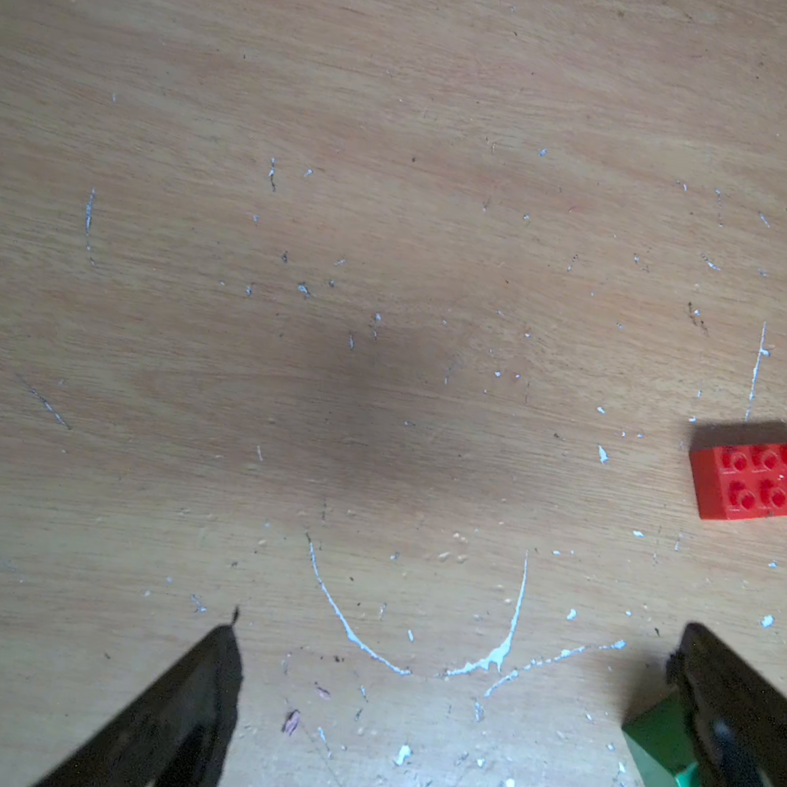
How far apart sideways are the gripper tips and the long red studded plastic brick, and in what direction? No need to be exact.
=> right by 144 mm
